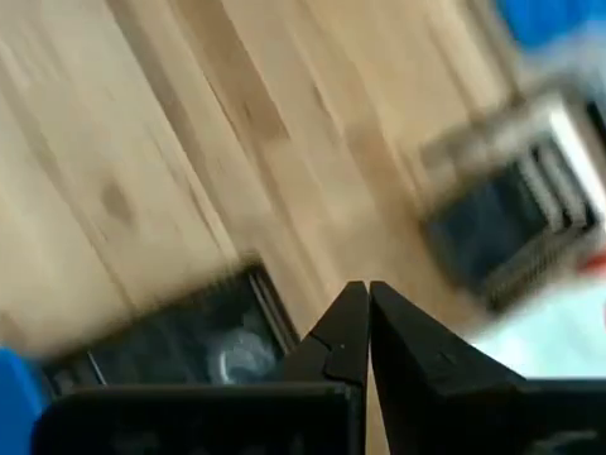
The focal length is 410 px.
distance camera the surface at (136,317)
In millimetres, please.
326 mm.
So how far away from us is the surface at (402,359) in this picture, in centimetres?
7.2 cm.
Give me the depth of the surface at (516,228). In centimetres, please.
39.9 cm.
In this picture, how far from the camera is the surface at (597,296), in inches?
14.7 in.
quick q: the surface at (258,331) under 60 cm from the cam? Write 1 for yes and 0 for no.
1
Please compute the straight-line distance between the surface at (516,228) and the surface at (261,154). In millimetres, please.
263 mm.
